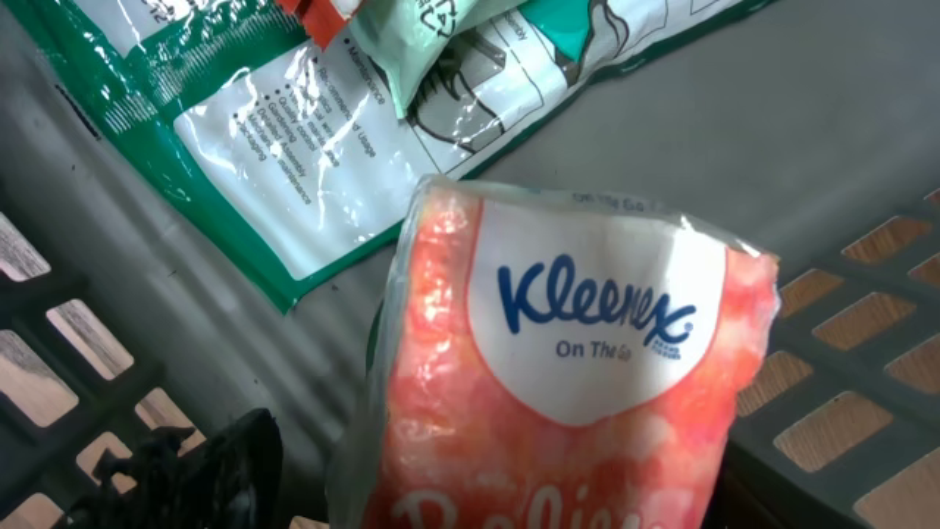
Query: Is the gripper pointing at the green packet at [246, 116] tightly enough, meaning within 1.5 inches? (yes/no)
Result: No
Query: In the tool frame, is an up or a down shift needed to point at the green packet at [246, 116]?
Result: Up
